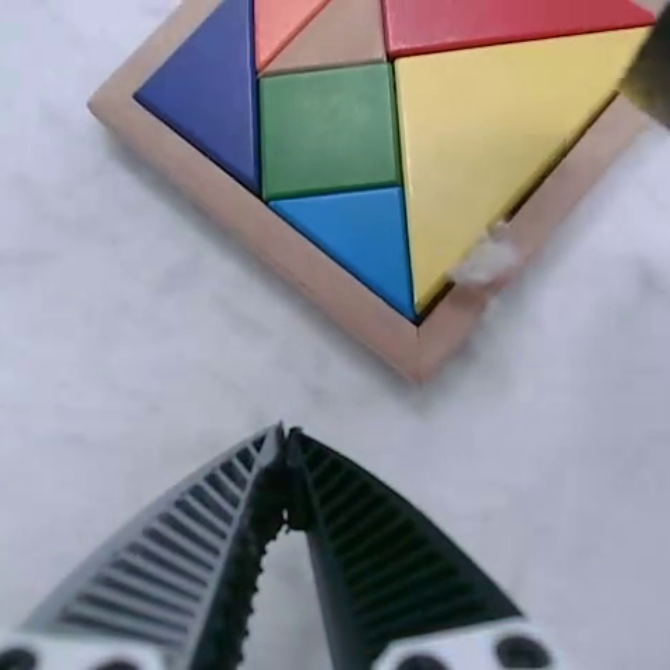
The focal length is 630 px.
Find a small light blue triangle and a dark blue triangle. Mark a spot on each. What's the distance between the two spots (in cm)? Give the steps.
Small light blue triangle: pixel (355, 231), depth ≈ 15.6 cm
Dark blue triangle: pixel (208, 84), depth ≈ 17.0 cm
Offset across the image ≈ 5.7 cm
Depth offset = 17.0 - 15.6 = 1.4 cm
Distance = sqrt(offset across the image^2 + depth offset^2) = sqrt(5.7^2 + 1.4^2) = 5.9 cm
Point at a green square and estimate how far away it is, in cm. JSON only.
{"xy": [330, 127], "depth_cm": 16.2}
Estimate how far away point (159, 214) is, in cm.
17.9
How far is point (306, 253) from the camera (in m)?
0.157
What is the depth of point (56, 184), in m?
0.189
